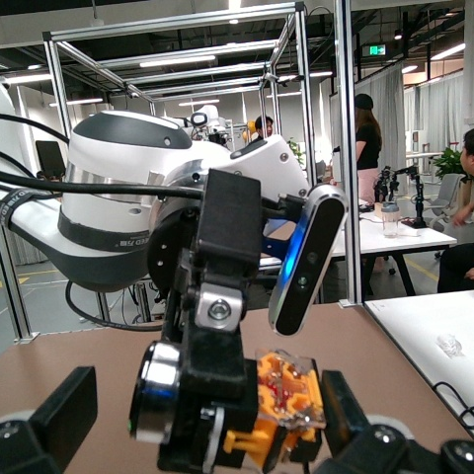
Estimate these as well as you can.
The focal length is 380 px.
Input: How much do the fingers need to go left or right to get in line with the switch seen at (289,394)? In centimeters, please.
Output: right by 3 cm
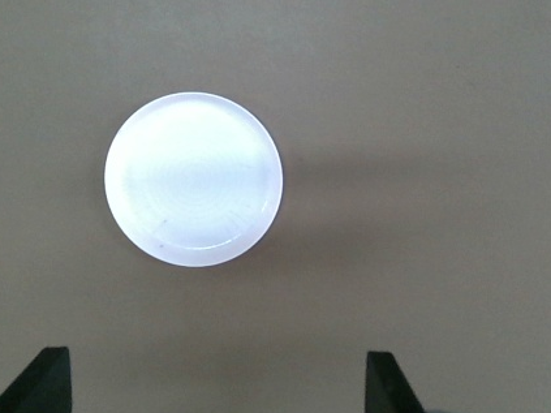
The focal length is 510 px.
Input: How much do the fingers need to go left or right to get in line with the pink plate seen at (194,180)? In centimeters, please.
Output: left by 5 cm
